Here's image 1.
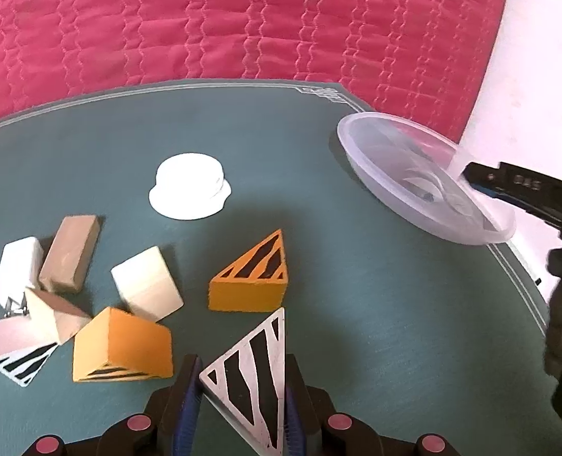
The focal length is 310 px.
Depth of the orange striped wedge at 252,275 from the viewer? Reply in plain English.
The orange striped wedge at 252,275 sits 16.2 cm from the camera.

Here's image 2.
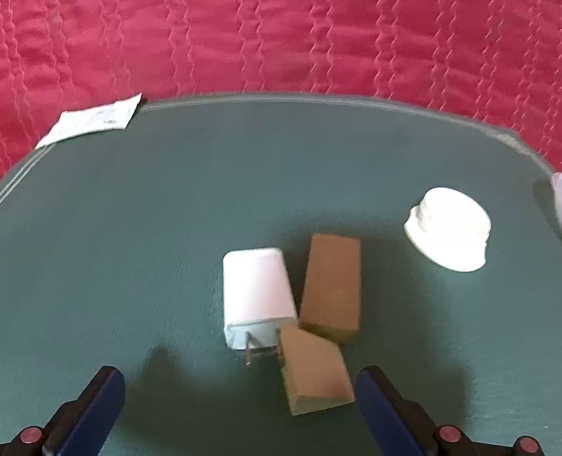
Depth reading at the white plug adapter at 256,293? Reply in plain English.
The distance from the camera to the white plug adapter at 256,293 comes out to 13.1 cm.

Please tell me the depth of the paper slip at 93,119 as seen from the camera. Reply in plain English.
Along the camera's viewing axis, the paper slip at 93,119 is 36.6 cm out.

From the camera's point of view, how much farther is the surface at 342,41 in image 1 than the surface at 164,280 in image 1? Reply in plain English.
The distance from the camera to the surface at 342,41 in image 1 exceeds that to the surface at 164,280 in image 1 by 36.3 cm.

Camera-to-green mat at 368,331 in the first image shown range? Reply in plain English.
The scene depth at the green mat at 368,331 in the first image shown is 18.5 cm.

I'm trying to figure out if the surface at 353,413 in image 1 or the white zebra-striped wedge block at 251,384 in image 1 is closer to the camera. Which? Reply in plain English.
Looking at the surface at 353,413 in image 1 and the white zebra-striped wedge block at 251,384 in image 1, the camera sits closer to the white zebra-striped wedge block at 251,384 in image 1.

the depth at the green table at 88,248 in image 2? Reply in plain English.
The green table at 88,248 in image 2 sits 17.9 cm from the camera.

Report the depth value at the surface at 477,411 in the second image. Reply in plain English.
The picture puts the surface at 477,411 in the second image at a depth of 10.7 cm.

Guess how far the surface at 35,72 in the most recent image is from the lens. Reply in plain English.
Measured from the camera, the surface at 35,72 in the most recent image is 36.0 cm away.

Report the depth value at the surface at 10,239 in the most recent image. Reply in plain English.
The surface at 10,239 in the most recent image is at a depth of 18.7 cm.

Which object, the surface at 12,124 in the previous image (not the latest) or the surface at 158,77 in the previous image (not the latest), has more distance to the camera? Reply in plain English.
When the surface at 12,124 in the previous image (not the latest) and the surface at 158,77 in the previous image (not the latest) are compared by camera distance, the farther is the surface at 158,77 in the previous image (not the latest).

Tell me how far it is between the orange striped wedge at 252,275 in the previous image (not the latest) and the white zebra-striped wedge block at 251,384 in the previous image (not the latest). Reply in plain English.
distance from the orange striped wedge at 252,275 in the previous image (not the latest) to the white zebra-striped wedge block at 251,384 in the previous image (not the latest) is roughly 7.7 cm

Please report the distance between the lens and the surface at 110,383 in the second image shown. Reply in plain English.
The camera is separated from the surface at 110,383 in the second image shown by 8.4 cm.

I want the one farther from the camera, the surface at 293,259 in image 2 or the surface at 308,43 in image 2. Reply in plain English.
Of the surface at 293,259 in image 2 and the surface at 308,43 in image 2, the more remote from the camera is the surface at 308,43 in image 2.

